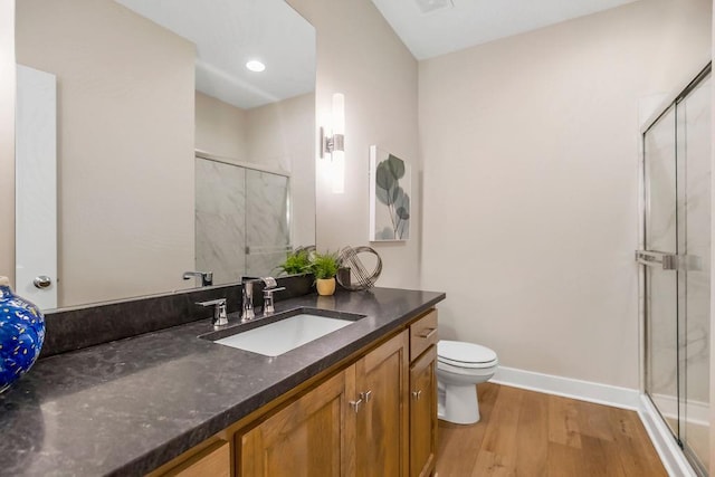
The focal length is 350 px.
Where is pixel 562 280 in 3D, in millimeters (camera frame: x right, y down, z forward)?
(1454, 301, 2477)

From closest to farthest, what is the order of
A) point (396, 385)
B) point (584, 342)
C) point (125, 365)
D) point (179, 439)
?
point (179, 439) → point (125, 365) → point (396, 385) → point (584, 342)

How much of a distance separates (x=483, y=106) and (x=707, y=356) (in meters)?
2.03

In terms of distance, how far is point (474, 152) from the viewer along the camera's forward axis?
108 inches

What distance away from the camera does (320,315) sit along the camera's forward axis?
1.34 metres

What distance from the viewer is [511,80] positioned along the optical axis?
263 cm

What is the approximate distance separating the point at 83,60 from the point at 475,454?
227 cm

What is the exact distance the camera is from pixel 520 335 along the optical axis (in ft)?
8.55

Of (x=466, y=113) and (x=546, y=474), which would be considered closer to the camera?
(x=546, y=474)

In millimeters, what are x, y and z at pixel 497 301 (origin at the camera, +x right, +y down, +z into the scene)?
(1076, 480, 2680)

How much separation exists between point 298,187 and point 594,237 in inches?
79.9

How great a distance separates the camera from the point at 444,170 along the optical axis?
2.87 m

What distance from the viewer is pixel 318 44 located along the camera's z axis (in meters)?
1.78

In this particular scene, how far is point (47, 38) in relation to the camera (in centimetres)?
86

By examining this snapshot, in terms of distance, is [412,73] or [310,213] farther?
[412,73]

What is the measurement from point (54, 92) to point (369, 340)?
104 cm

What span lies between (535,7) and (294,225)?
2.17 metres

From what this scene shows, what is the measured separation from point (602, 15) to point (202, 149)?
2735 millimetres

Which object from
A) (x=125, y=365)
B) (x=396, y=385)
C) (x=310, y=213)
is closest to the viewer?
(x=125, y=365)

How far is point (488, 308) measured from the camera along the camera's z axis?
271 cm

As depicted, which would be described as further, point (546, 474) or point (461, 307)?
point (461, 307)

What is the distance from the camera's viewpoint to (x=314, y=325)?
1.34m

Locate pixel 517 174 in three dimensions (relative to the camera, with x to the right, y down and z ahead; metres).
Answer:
(1.19, -0.47, 2.60)
